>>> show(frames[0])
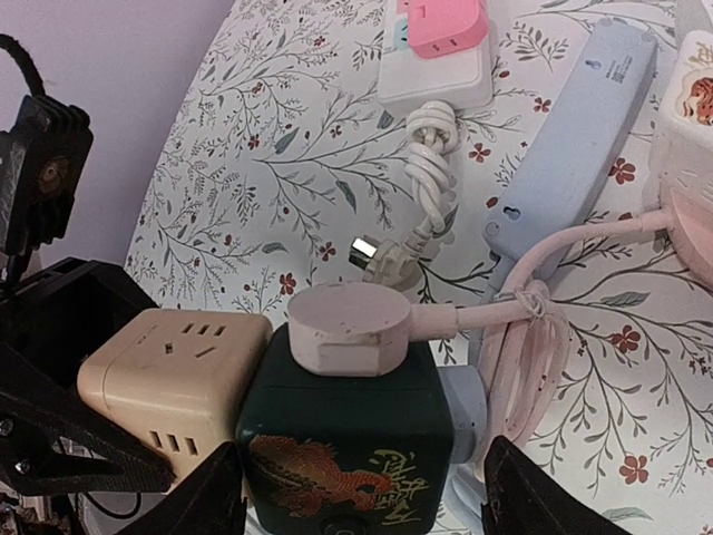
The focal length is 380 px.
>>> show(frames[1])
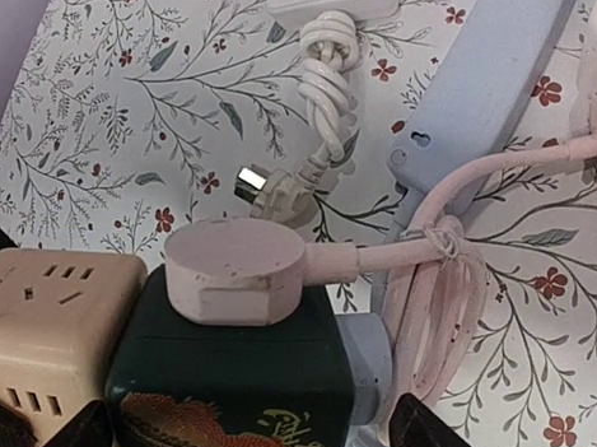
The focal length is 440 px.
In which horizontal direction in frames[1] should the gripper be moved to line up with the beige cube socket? left
